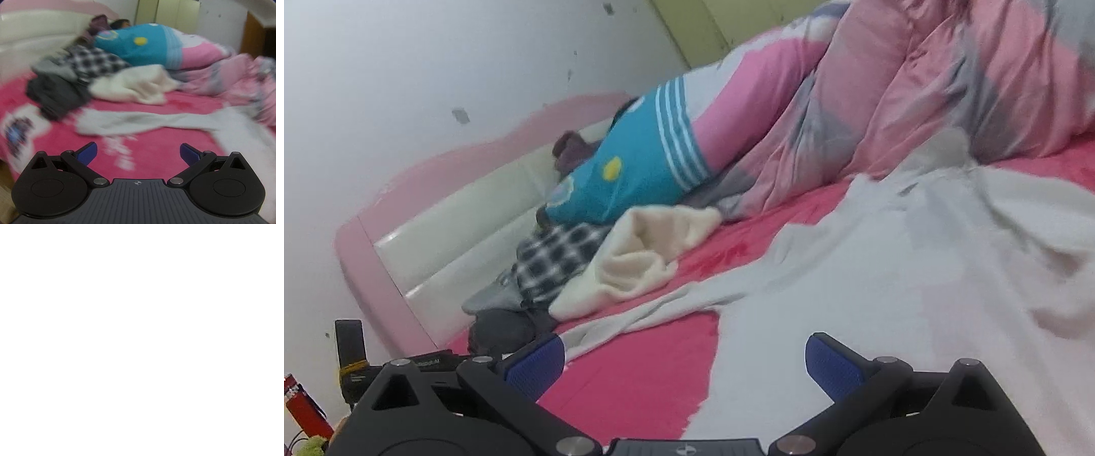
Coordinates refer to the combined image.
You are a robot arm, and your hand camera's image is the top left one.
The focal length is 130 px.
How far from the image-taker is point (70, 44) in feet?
2.227

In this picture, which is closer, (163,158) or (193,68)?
(163,158)

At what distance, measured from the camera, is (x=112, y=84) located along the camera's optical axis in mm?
452

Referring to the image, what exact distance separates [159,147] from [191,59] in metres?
0.516

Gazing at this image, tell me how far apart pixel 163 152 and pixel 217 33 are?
8.573 ft

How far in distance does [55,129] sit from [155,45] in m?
0.545

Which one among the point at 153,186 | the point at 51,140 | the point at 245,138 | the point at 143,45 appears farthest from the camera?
the point at 143,45

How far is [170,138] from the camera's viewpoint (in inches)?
12.73

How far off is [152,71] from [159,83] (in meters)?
0.070

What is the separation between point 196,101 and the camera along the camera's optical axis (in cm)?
56.6

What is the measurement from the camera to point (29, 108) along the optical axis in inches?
11.84

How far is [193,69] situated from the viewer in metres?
0.630

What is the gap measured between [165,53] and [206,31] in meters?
2.100

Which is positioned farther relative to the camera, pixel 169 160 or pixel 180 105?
pixel 180 105

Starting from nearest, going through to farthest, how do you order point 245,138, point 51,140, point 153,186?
1. point 153,186
2. point 51,140
3. point 245,138

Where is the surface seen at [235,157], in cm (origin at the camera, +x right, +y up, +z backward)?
(6.9, -3.2, -7.0)

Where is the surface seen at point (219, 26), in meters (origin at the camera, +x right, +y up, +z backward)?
(1.524, 1.644, -1.679)

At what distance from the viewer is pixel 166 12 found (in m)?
1.602

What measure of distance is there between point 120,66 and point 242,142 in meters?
0.578

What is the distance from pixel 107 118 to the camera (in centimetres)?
31.5

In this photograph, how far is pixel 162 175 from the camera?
0.751ft

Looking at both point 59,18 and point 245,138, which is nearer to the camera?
point 245,138

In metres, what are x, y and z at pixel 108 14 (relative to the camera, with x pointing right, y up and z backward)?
(-0.323, 1.057, -1.062)
